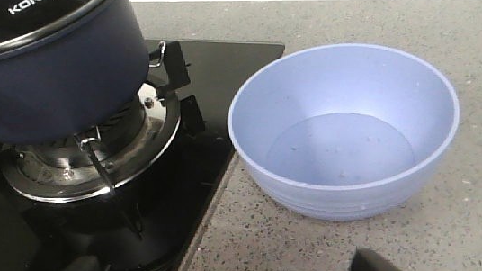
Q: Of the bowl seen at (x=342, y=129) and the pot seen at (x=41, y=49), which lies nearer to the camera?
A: The pot
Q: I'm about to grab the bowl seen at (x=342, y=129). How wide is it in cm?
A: 14.8 cm
